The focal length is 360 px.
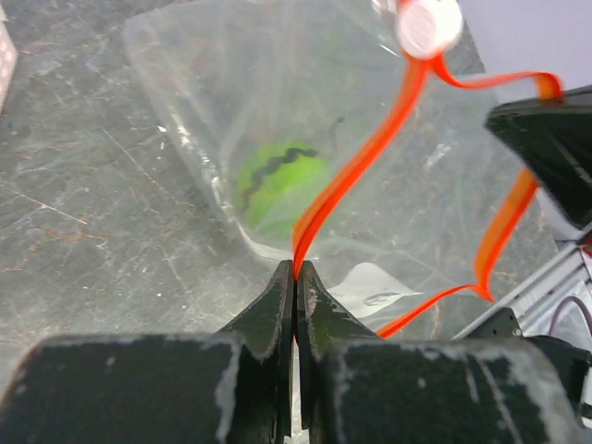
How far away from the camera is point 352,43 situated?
475 mm

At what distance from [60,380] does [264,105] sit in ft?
1.339

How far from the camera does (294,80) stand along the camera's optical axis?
0.432 m

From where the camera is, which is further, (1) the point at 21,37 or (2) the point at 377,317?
(2) the point at 377,317

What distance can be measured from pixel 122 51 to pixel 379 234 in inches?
13.66

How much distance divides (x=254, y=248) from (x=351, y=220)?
4.94 inches

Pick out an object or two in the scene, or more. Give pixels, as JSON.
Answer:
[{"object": "red-orange zipper strip", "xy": [356, 166]}, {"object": "white slider", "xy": [427, 24]}]

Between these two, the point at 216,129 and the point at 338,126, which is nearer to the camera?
the point at 216,129

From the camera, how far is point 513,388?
0.100ft

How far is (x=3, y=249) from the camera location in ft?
0.975

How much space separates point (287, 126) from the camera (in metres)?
0.420

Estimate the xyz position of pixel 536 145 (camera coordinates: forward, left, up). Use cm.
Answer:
(18.7, -12.3, 4.0)

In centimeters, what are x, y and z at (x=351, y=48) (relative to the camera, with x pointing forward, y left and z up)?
(47.3, -6.5, 22.8)

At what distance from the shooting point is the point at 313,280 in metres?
0.118

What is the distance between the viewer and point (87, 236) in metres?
0.323

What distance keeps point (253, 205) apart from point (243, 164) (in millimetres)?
47

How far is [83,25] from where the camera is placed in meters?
0.345
